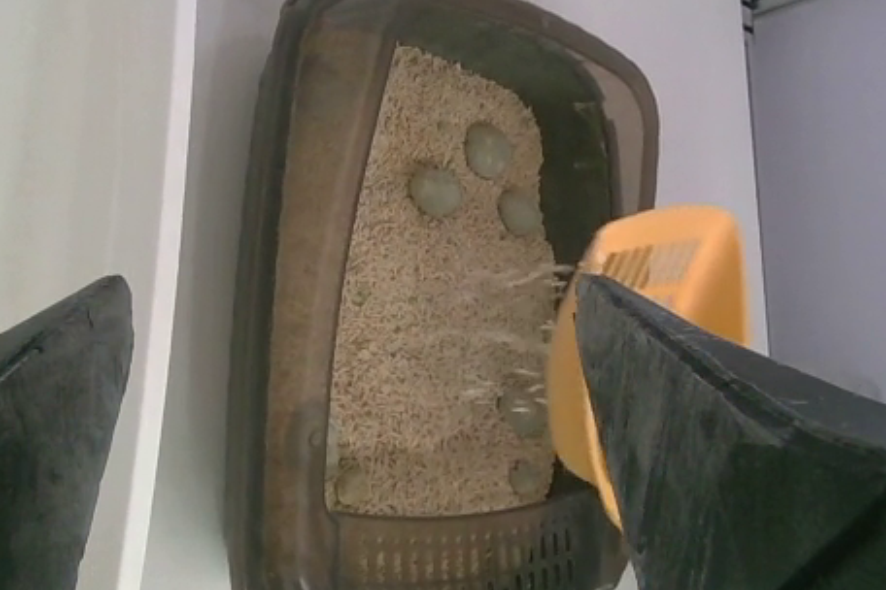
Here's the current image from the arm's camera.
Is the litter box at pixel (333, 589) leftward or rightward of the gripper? Left.
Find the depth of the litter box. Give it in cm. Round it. 32 cm.
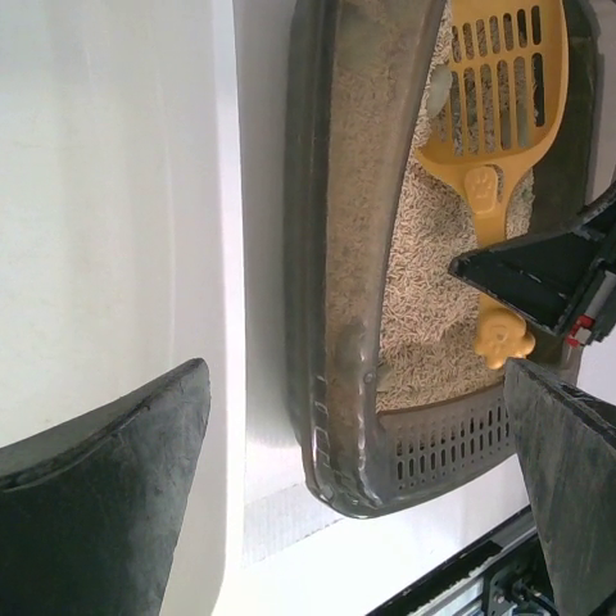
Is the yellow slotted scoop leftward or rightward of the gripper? Right.
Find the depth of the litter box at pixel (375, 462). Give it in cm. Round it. 28 cm.
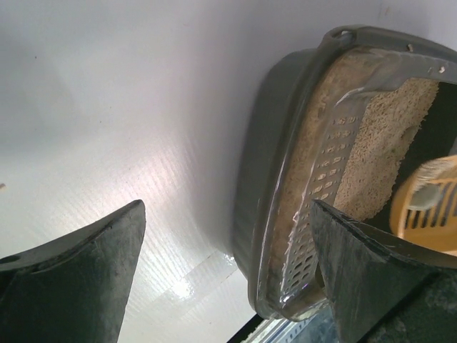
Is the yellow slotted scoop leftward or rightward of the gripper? Right.
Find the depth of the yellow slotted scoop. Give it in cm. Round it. 26 cm.
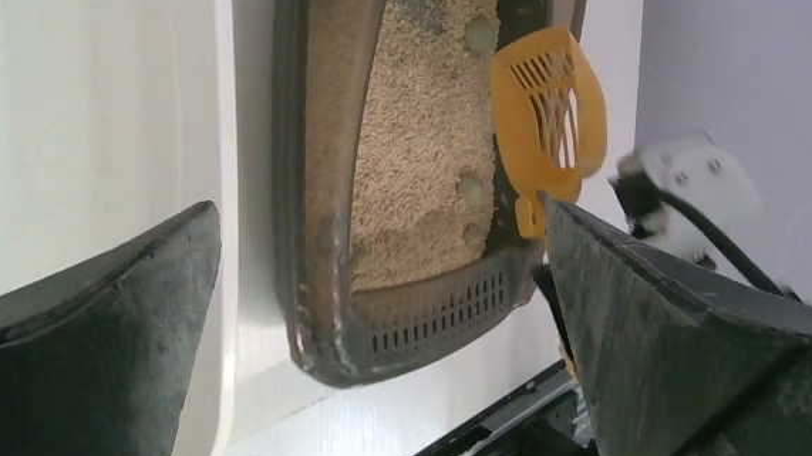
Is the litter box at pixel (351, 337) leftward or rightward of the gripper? Left.
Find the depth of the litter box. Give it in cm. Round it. 36 cm.
